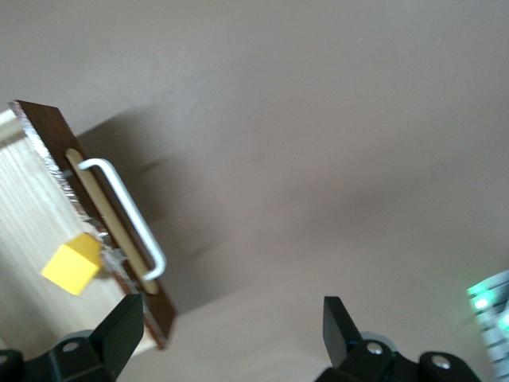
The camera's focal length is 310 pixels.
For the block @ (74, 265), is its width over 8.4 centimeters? Nope
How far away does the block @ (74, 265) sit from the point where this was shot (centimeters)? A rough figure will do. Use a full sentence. In this image, the depth of the block @ (74, 265) is roughly 37 centimeters.
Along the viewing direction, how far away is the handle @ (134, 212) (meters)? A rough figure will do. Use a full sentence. From where the picture was taken, the handle @ (134, 212) is about 0.38 meters away.
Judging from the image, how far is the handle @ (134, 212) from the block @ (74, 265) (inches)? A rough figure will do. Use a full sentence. The 3D distance between the handle @ (134, 212) and the block @ (74, 265) comes to 4 inches.
